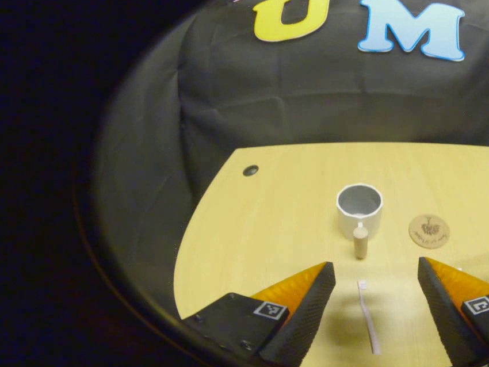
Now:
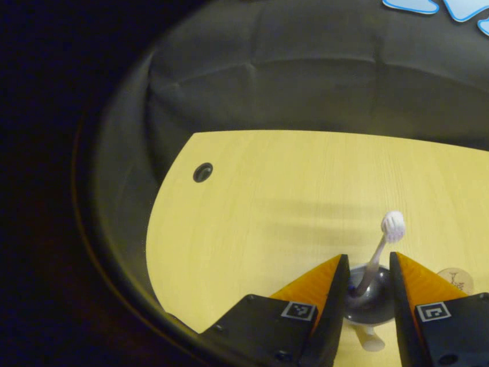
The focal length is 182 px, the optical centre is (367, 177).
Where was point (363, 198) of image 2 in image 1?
[361, 173]
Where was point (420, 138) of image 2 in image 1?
[402, 140]
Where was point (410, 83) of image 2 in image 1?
[386, 103]
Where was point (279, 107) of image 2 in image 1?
[303, 127]
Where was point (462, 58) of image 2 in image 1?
[418, 78]
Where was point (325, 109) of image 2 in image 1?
[333, 127]
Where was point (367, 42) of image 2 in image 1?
[353, 80]
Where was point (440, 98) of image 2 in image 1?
[409, 109]
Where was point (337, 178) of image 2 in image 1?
[345, 165]
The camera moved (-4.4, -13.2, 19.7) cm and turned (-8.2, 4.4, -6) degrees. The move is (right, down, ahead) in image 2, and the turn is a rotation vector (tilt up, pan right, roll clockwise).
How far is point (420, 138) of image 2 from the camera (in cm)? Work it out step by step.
In image 1: (402, 140)
Lens distortion: too large to triangulate
Depth by eye ≈ 49.3 cm
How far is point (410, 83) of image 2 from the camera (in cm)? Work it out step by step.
In image 1: (386, 103)
Lens distortion: too large to triangulate
Depth by eye ≈ 37.5 cm
